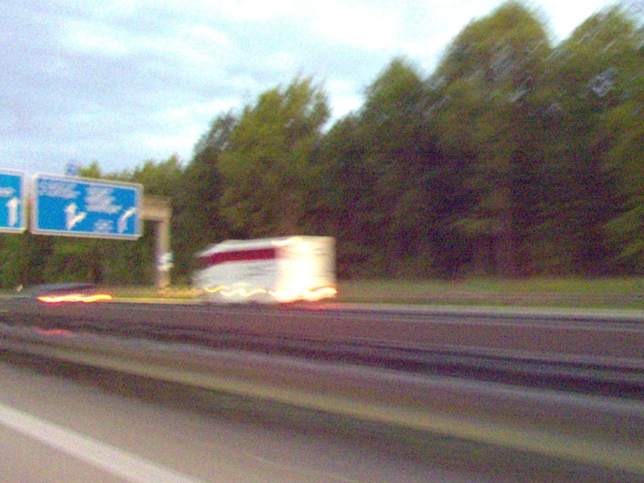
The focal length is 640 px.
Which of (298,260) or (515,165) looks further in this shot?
(515,165)

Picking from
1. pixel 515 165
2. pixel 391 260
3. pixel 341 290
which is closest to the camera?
pixel 341 290

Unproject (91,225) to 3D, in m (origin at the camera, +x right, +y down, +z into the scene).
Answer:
(-17.98, -1.16, 54.03)

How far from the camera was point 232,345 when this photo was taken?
946 centimetres

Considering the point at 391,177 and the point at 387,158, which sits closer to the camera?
the point at 391,177

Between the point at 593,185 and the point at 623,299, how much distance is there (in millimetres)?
27794

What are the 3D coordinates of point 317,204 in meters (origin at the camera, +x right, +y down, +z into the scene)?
(-0.29, -3.70, 66.59)

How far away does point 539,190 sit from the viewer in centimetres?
5265

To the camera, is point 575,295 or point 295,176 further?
point 295,176

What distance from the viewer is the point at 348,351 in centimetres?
729

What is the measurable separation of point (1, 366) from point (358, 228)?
6028cm

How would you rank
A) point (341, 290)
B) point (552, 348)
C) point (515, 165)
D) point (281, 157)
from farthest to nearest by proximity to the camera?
point (281, 157)
point (515, 165)
point (341, 290)
point (552, 348)

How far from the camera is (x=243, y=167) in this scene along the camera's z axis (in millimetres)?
59697

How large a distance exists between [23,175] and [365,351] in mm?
51822

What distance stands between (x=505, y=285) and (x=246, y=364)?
121 feet

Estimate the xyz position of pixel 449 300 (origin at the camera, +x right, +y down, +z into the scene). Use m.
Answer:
(7.60, 3.43, 37.25)

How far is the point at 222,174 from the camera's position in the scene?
67.1 metres

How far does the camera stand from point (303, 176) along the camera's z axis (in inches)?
2406

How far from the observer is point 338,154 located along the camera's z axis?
63381mm

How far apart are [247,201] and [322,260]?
34.4 metres

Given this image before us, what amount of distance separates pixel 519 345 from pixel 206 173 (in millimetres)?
67460

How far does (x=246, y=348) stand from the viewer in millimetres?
8802

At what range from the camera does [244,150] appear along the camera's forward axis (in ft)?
208
